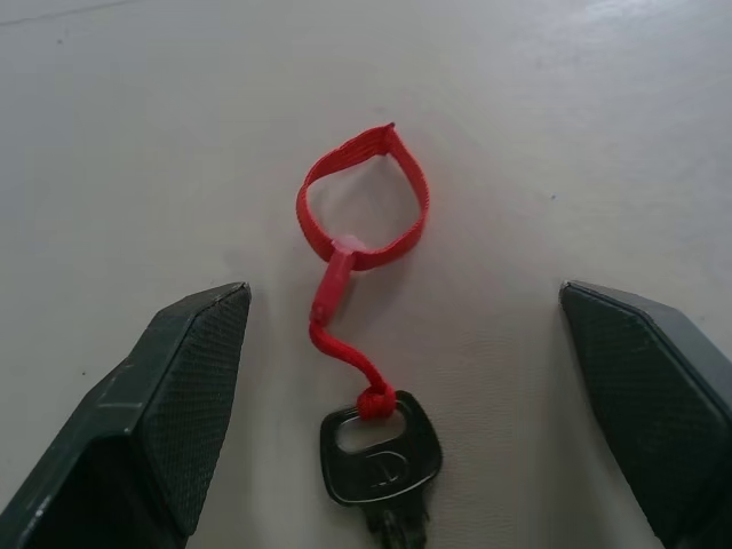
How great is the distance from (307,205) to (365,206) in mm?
18

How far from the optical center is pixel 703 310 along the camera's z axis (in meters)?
0.099

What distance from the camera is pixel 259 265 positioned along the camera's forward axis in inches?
4.50

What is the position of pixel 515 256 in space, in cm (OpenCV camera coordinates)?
(3.6, -0.5, 10.9)

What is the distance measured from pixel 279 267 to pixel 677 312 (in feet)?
0.274

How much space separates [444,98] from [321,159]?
0.044 metres

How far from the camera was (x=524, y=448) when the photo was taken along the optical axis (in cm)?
9.0

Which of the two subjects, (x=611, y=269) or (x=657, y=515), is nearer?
(x=657, y=515)

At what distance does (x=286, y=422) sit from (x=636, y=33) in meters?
0.151

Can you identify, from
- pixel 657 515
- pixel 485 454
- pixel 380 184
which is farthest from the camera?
pixel 380 184

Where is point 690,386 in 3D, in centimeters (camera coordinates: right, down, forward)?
(4.4, 1.5, 6.1)

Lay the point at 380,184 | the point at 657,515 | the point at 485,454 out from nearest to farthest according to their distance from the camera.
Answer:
the point at 657,515 < the point at 485,454 < the point at 380,184

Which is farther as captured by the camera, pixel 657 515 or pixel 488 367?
pixel 488 367

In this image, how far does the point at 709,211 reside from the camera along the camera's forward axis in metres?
0.109

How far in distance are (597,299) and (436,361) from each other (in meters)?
0.035

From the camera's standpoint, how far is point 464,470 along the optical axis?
8.9 cm

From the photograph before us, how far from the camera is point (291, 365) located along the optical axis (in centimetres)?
10.2

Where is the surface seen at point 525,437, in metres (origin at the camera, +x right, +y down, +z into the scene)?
(0.032, 0.033, 0.091)

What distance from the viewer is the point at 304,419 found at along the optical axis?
0.097 meters

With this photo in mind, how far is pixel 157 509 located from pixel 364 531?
0.137 ft

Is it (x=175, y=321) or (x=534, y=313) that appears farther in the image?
(x=534, y=313)

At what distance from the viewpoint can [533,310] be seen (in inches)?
4.04

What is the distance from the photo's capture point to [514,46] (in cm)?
13.9
